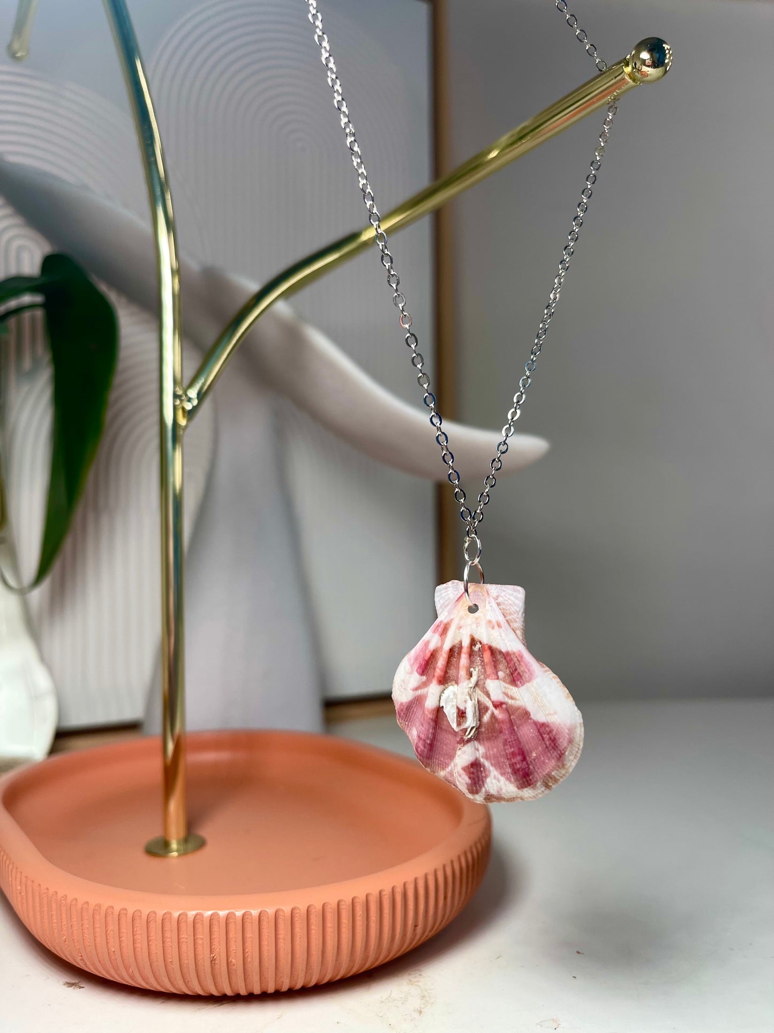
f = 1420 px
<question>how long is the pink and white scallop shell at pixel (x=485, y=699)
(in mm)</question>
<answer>36</answer>
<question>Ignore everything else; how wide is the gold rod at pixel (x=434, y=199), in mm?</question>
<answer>4</answer>
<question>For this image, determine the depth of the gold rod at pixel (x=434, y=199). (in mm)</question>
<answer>276</answer>
